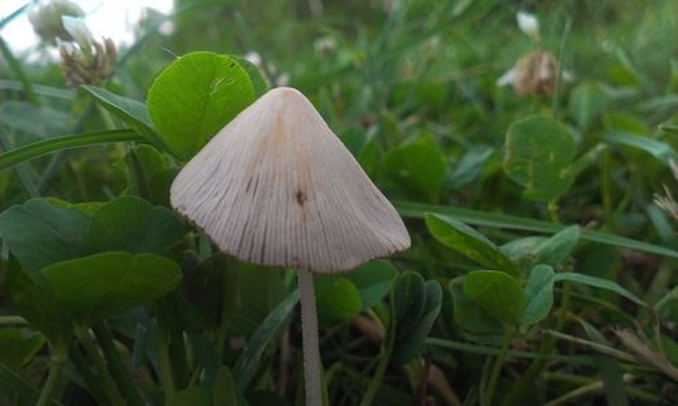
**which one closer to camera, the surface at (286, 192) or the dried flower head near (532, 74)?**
That would be the surface at (286, 192).

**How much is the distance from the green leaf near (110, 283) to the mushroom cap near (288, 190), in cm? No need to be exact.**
About 3 centimeters.

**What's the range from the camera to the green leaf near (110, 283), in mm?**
Looks like 150 millimeters.

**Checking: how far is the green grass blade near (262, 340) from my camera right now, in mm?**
Its depth is about 164 millimeters.

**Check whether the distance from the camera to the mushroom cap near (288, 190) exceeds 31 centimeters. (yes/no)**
no

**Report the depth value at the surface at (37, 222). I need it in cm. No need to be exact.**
Approximately 15 centimeters.

